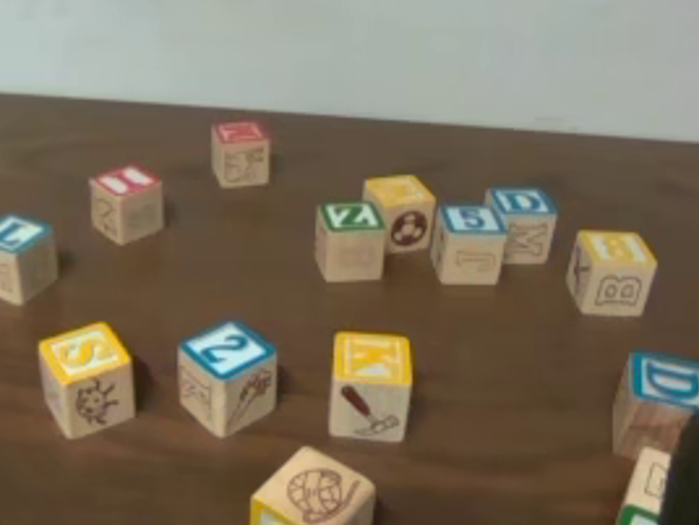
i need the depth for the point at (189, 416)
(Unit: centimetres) approximately 34.4 cm
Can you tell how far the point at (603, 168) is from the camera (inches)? approximately 22.6 in
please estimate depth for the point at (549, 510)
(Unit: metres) approximately 0.322 m
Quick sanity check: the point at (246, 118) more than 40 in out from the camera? no
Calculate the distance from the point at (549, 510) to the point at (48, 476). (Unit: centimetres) approximately 18.6 cm
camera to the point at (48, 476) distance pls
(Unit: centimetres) approximately 30.9 cm
